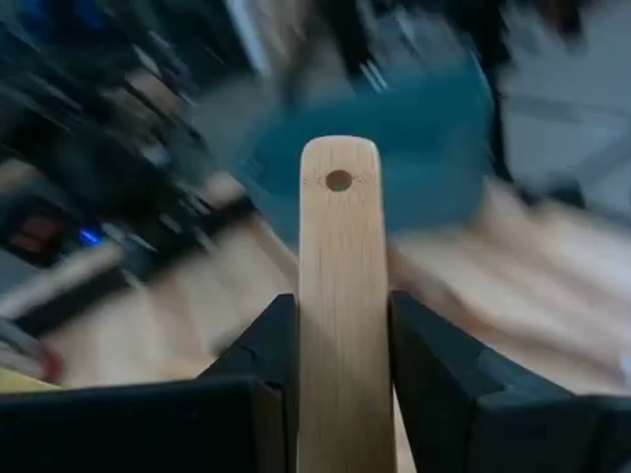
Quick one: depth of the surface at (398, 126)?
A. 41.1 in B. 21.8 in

B. 21.8 in

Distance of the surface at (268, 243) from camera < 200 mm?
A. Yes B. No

B. No

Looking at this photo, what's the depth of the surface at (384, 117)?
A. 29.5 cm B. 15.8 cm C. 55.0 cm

C. 55.0 cm

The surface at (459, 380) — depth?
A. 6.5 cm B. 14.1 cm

A. 6.5 cm

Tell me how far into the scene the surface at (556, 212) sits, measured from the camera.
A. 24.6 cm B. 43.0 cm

B. 43.0 cm

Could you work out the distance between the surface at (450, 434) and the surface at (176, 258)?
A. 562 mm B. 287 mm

A. 562 mm

